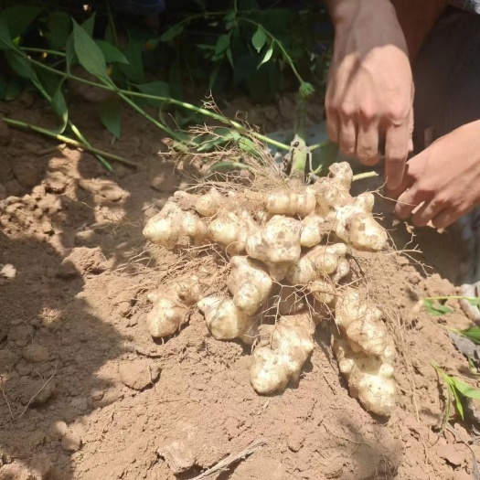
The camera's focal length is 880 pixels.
1. I need the width of the pale yellow tuber seen at (282, 353). [m] Digits only.
0.06
2. Estimate how far from the lens the plant stem seen at (165, 101) is. [m] Digits only.
1.31
3. Length of the pale yellow tuber seen at (282, 353)? [m] Digits only.
0.11
4. Checking: how far is the thin twig seen at (68, 141) from my camera right now? [m] Digits only.
1.28
